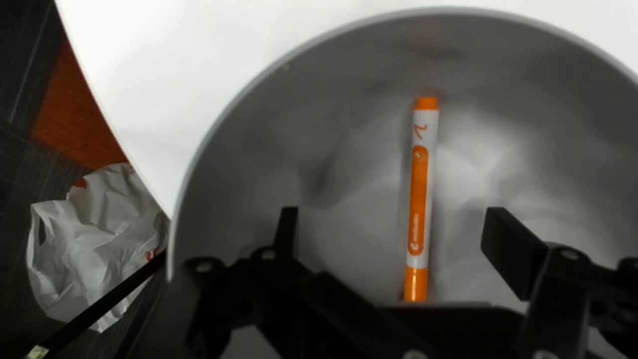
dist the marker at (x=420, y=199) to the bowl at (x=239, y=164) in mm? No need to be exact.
82 mm.
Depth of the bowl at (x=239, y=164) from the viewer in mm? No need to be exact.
127 mm.
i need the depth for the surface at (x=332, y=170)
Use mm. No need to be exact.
173 mm.
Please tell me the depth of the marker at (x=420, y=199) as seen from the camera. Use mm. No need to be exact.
162 mm.
